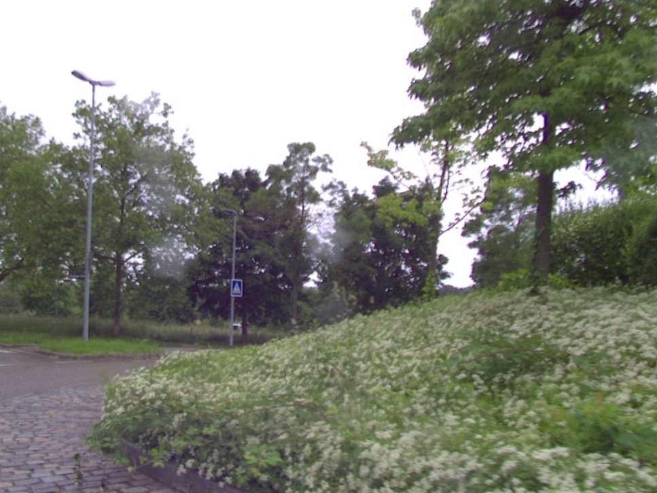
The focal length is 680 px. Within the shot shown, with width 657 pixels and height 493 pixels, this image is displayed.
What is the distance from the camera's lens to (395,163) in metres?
13.7

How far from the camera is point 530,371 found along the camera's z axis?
18.9 feet

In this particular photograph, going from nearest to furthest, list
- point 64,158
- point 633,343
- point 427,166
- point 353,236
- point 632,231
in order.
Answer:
1. point 633,343
2. point 632,231
3. point 427,166
4. point 353,236
5. point 64,158

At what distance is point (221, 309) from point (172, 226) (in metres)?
7.47

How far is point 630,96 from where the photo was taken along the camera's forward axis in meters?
8.38

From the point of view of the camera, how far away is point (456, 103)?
7513 mm

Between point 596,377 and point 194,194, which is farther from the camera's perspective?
point 194,194

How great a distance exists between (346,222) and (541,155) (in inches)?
875

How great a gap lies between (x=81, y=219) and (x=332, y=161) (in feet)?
38.9

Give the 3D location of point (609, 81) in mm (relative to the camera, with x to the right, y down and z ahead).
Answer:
(2504, -1451, 6681)

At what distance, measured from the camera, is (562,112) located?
7.44 metres

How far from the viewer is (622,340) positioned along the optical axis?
585cm

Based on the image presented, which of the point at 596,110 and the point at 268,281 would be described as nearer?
the point at 596,110

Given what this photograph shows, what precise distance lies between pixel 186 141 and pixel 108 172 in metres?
4.44

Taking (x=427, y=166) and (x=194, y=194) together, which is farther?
(x=194, y=194)

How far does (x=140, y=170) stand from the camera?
112 ft

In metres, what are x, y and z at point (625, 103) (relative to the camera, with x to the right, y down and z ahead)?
(3.15, -1.50, 7.95)

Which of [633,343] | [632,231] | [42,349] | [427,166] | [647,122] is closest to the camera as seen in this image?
[633,343]

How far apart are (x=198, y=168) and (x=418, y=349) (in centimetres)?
3021

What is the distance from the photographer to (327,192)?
2862 cm

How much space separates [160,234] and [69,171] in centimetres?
543

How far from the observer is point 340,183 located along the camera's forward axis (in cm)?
2866

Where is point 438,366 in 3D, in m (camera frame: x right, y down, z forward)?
(0.90, 0.98, 5.87)
